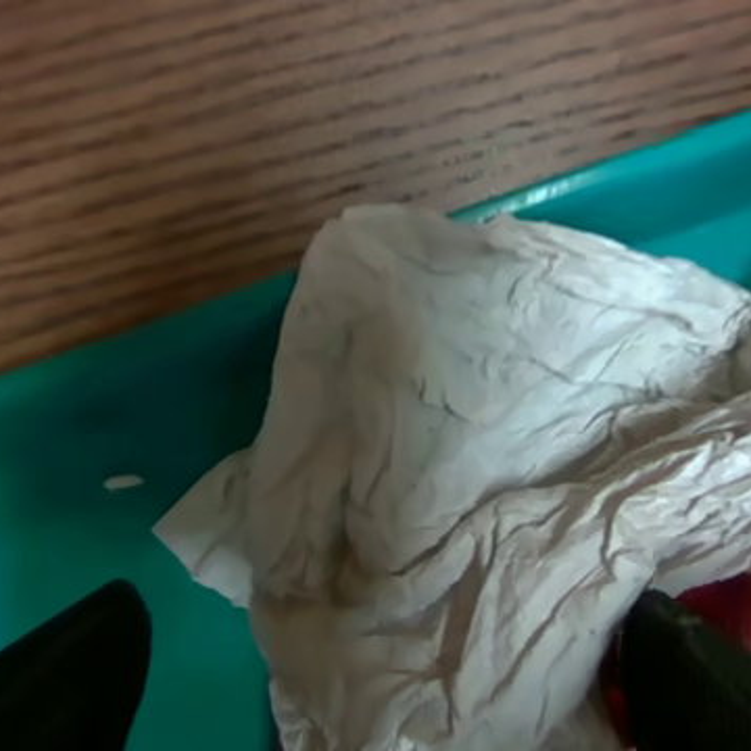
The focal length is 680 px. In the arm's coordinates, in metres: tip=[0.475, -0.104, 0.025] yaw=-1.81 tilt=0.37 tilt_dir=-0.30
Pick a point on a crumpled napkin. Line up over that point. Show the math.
Crumpled napkin: at (514, 459)
Spot straight below the gripper: (381, 617)
Gap right in the image ≈ 0.017 m
Gap up in the image ≈ 0.023 m
Image right, in the arm's axes = (cos(yaw), sin(yaw)) = (cos(-1.81), sin(-1.81)) = (-0.237, -0.972)
Image up, in the arm's axes = (-sin(yaw), cos(yaw)) = (0.972, -0.237)
Move = gap right × image right + gap up × image up = 0.017 × (-0.237, -0.972) + 0.023 × (0.972, -0.237) = (0.018, -0.022) m
Goal = tip + move = (0.475, -0.104) + (0.018, -0.022) = (0.493, -0.126) m
Length of the move = √(0.018² + (-0.022)²) = 0.028 m
Lined up already (within 0.02 m)? 0.028 ≥ 0.02, so no
